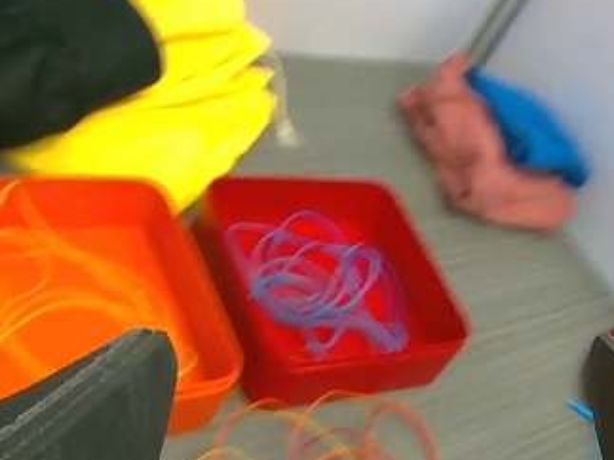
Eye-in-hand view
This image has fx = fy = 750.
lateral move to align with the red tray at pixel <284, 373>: left by 7.2 cm
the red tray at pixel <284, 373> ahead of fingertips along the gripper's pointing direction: 18.6 cm
